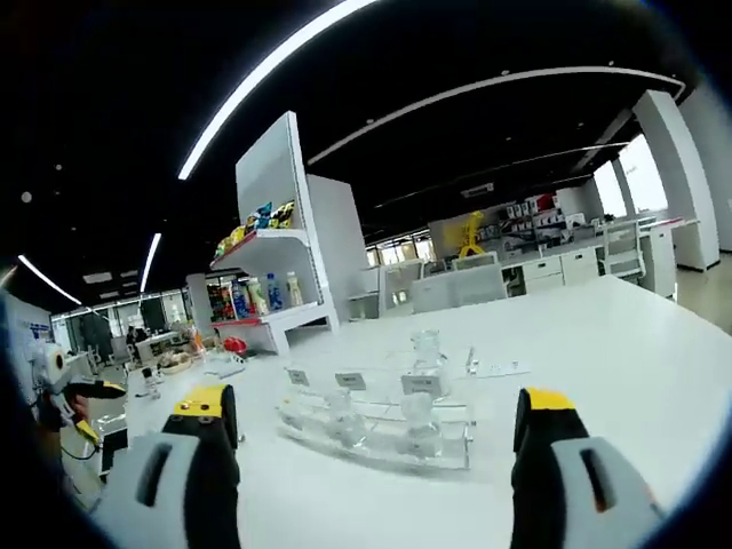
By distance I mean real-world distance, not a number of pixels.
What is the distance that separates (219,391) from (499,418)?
1.138 feet

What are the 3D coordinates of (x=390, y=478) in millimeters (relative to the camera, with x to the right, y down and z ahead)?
(18, 244, 214)

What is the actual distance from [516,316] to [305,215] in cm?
106.3

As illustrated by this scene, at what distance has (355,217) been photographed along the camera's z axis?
377.2cm

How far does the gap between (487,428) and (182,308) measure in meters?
8.152

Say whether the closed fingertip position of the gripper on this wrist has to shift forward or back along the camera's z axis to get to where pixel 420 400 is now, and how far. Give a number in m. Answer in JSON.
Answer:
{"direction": "forward", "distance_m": 0.123}

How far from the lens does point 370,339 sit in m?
0.897

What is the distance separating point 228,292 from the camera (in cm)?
128.5

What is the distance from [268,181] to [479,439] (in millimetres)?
1569

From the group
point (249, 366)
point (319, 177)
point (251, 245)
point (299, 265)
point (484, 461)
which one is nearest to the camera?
point (484, 461)

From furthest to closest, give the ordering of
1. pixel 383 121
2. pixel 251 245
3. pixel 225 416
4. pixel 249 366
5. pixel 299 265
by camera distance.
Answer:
1. pixel 383 121
2. pixel 299 265
3. pixel 251 245
4. pixel 249 366
5. pixel 225 416

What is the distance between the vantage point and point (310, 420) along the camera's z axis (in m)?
0.317

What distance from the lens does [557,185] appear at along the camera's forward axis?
4.357 metres

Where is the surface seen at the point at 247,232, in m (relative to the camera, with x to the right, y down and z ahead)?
(-0.608, -0.205, 1.022)

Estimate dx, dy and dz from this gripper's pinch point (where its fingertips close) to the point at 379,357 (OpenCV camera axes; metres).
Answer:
(-0.001, 0.184, 0.553)

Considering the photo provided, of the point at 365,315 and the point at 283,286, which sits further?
the point at 365,315

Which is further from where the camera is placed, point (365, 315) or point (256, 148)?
point (365, 315)

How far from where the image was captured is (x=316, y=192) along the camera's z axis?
3149mm

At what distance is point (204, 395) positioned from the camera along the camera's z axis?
7.3cm

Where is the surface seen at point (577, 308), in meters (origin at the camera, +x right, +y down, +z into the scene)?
(0.607, 0.098, 0.535)

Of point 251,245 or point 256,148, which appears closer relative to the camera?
point 251,245

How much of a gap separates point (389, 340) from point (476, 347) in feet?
1.132

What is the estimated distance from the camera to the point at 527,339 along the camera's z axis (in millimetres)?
493

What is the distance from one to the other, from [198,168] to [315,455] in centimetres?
344.1

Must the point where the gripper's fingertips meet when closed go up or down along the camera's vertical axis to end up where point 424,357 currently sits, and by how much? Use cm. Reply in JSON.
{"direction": "down", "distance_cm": 4.5}

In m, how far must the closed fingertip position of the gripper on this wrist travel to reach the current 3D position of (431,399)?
0.159

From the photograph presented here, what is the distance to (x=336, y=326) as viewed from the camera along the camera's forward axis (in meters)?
1.221
